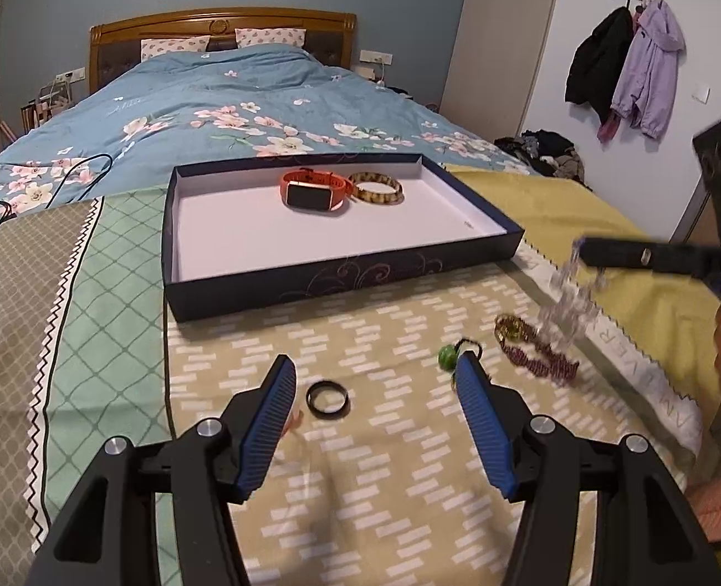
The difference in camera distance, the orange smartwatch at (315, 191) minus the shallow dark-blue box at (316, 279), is 82 mm.
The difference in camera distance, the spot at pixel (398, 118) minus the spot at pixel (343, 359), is 855 mm.
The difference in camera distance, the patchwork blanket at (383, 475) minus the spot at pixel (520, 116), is -1625 mm.
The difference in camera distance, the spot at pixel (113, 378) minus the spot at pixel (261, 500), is 25 mm.
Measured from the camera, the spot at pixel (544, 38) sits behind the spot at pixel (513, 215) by 1008 mm.
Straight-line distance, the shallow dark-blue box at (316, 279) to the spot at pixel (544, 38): 2207 mm.
